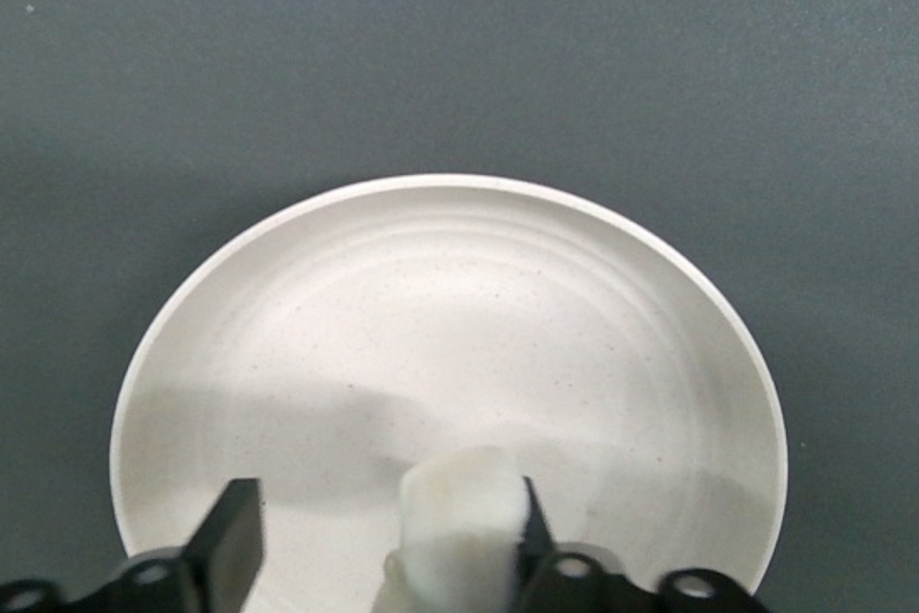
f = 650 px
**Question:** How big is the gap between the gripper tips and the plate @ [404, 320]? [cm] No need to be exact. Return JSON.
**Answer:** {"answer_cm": 7}

